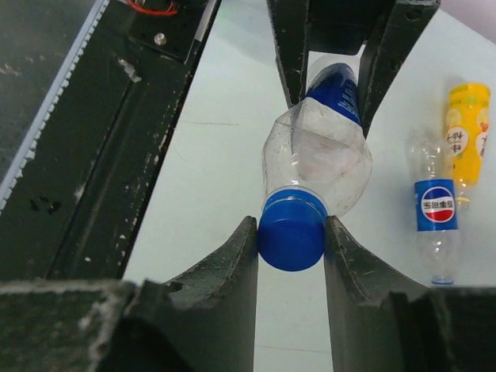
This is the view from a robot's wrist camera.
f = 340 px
End to end, the yellow-orange bottle at 468,126 spans about 209 mm.
Looking at the Pepsi bottle at 436,205 and the blue cap, the camera sits closer to the blue cap.
